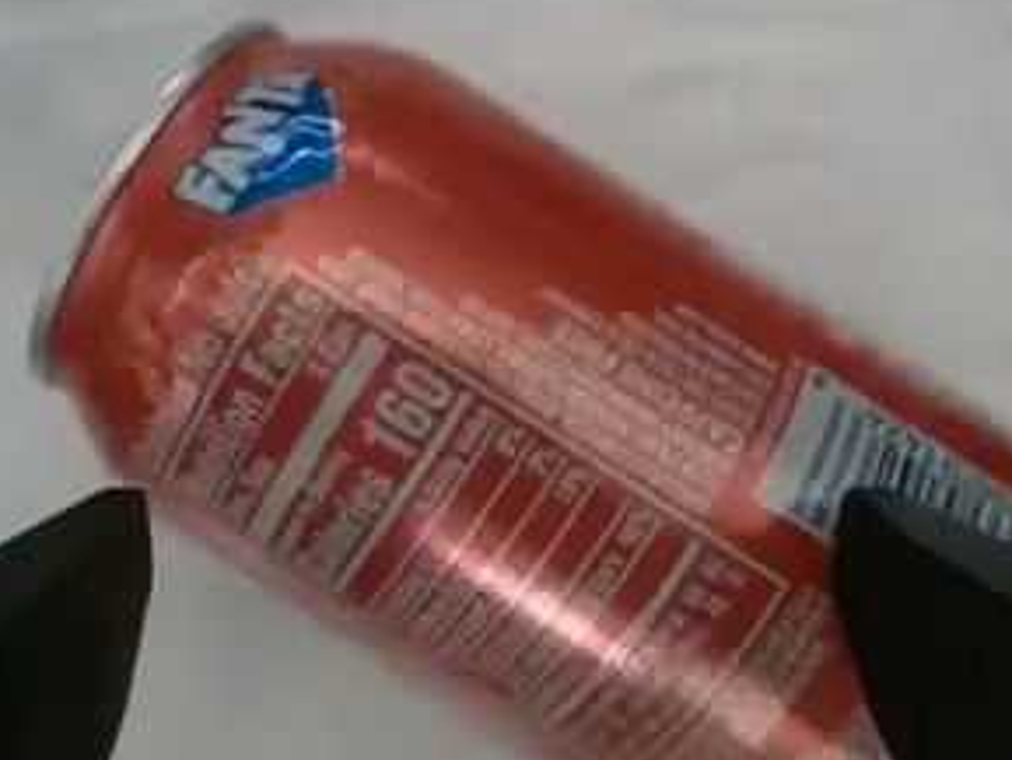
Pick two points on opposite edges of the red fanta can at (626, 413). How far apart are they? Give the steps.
Real size ≈ 5.5 cm
Endpoints: (449, 688), (728, 255)
Size in pixels = √((728 − 449)² + (688 − 255)²) = 515 px
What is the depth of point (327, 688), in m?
0.19
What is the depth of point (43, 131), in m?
0.19
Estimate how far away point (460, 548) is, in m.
0.11
